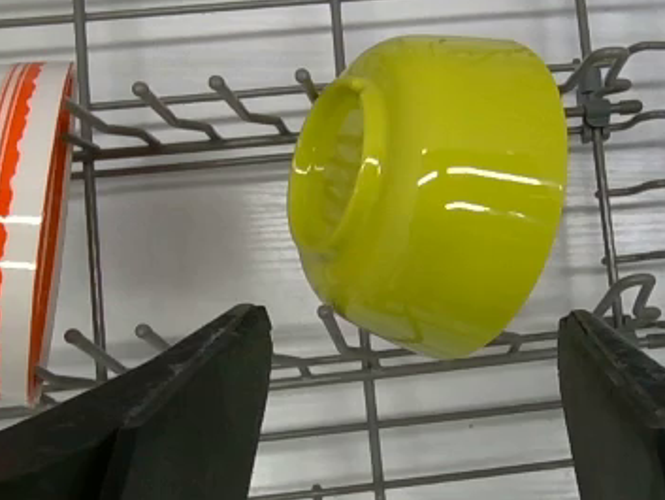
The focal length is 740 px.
Estimate, in the real 3D scene, the distance from point [242, 259] to point [23, 355]. Measure in inches.
5.1in
Estimate, in the real 3D scene, the distance from point [534, 357] to point [579, 134]. Measure in inches.
4.0in
Estimate, in the real 3D scene, the distance from point [404, 244] to point [635, 44]. Measure in inches.
7.2in
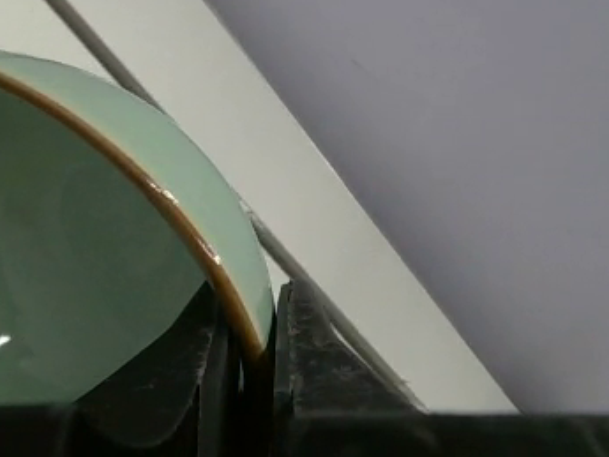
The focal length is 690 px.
Estimate, in the real 3D scene, the distance from point [143, 364] to point [218, 226]. Measure in inches.
1.2in
Estimate, in the real 3D scene, the distance from point [105, 184] to point [521, 203]. Measure in inches.
25.6in
Estimate, in the real 3D scene, the distance from point [525, 256] to point [579, 401]. Measure in inches.
7.2in
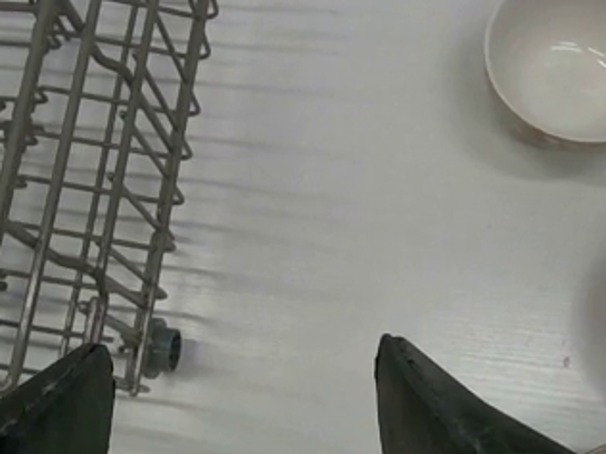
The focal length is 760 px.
Estimate, in the real 3D scene, the distance from point [560, 376] to point [94, 140]. Measure in inches.
12.6in
Estimate, in the real 3D scene, the distance from point [20, 431] to point [413, 41]. Measure in inches.
17.8in
Estimate, in the real 3D scene, the distance from point [114, 54] to point [371, 295]. Measure in inches.
9.1in
